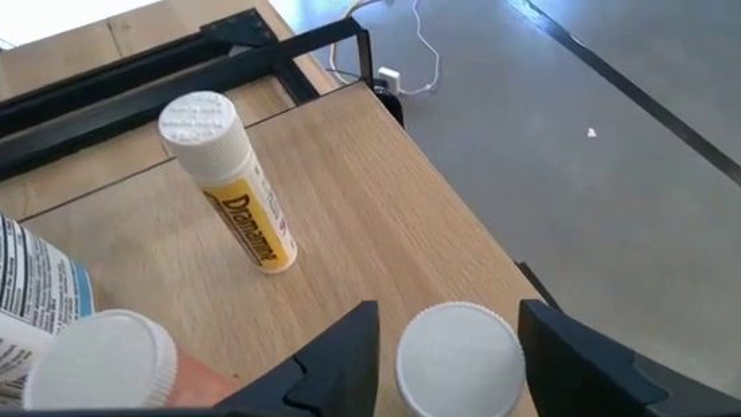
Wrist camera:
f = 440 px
> What does the slim yellow-labelled tube seen at (231,182) measure across? (Unit: centimetres)
1.7 cm.
> Which one is closer to the lens, the printed label seen at (35,280) or the white-capped bottle seen at (456,369), in this image?
A: the white-capped bottle B: the printed label
A: the white-capped bottle
> Estimate how far from the lens the slim yellow-labelled tube seen at (231,182) is.
A: 5.4 cm B: 11.4 cm C: 2.5 cm
B: 11.4 cm
